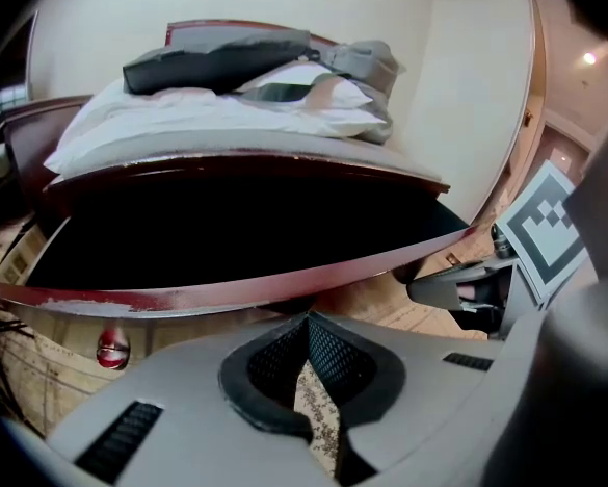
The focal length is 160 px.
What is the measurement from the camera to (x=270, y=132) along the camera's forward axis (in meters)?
0.23

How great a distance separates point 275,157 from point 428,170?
460 millimetres

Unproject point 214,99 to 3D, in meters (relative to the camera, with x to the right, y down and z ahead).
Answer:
(-0.187, -0.298, 0.226)

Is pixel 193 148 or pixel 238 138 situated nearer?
pixel 193 148

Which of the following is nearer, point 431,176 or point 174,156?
point 174,156

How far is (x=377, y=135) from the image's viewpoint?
0.45 meters

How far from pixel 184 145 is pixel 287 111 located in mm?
208

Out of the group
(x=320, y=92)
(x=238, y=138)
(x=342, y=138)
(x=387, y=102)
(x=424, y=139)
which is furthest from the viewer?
(x=424, y=139)

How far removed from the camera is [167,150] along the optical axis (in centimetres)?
13.6

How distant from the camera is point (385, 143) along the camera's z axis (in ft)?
1.60

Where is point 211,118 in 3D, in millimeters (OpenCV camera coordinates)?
(-156, -209, 195)

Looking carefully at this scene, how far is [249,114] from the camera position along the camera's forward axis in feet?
0.75

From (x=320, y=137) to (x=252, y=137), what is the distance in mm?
139

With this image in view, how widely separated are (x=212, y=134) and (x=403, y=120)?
1.20 meters

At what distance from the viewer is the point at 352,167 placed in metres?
0.22

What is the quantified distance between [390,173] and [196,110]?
37.7cm

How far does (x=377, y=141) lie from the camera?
0.47m

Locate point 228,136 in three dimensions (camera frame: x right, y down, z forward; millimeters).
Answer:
(-108, -151, 183)

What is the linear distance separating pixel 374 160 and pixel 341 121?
4.25 inches

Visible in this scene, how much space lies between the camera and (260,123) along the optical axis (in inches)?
8.96

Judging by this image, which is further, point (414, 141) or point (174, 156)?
point (414, 141)

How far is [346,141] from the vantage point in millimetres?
302

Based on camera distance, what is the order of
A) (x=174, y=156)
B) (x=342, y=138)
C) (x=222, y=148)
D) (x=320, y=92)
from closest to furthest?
(x=174, y=156), (x=222, y=148), (x=320, y=92), (x=342, y=138)
